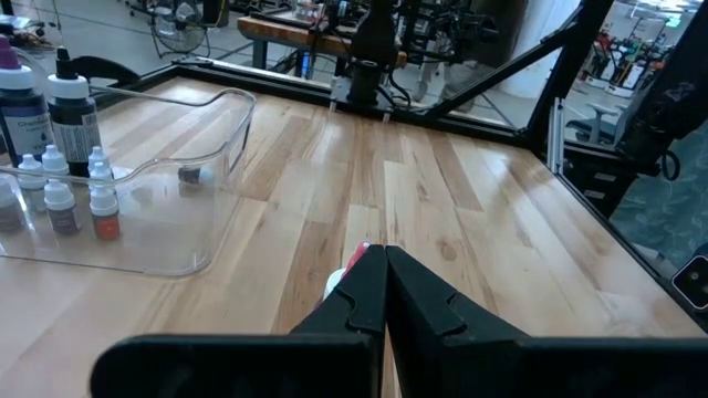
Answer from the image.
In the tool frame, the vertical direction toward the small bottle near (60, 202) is down.
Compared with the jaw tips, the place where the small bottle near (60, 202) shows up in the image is higher.
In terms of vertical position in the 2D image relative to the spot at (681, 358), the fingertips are further up.
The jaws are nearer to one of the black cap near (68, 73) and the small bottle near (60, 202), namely the small bottle.
